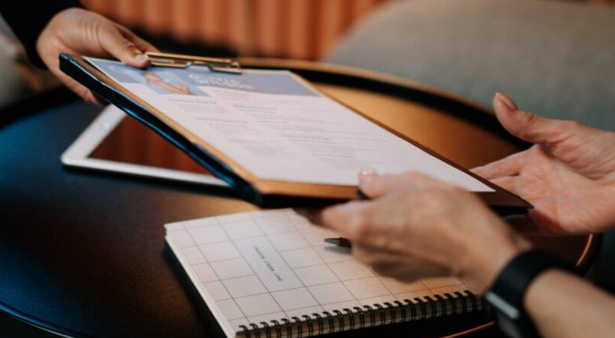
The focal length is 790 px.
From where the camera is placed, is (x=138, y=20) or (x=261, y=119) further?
(x=138, y=20)

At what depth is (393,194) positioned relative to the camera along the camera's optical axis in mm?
550

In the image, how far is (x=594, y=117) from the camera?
123 centimetres

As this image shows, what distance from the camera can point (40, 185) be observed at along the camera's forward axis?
2.76ft

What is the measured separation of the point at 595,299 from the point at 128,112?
38 centimetres

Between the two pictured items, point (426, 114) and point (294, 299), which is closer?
point (294, 299)

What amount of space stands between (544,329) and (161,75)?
395mm

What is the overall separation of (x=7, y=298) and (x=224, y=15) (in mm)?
1922

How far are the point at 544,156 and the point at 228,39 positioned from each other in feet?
6.02

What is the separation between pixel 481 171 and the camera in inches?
30.7

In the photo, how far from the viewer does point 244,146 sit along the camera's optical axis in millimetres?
571

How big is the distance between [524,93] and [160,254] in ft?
2.55

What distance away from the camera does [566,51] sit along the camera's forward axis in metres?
1.35

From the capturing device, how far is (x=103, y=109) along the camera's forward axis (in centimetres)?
103

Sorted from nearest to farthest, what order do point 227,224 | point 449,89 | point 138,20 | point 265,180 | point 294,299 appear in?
point 265,180, point 294,299, point 227,224, point 449,89, point 138,20

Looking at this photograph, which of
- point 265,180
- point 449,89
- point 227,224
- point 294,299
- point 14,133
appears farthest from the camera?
point 449,89

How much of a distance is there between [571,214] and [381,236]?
269 millimetres

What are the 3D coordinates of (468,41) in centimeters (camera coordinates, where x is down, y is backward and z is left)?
(-23, -142, -29)

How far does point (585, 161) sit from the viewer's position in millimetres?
762

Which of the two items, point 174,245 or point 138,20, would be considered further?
point 138,20

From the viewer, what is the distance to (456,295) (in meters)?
0.65

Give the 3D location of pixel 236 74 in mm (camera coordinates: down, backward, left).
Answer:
(-95, -785, 71)

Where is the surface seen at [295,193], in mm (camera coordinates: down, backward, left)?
(16, -522, 8)
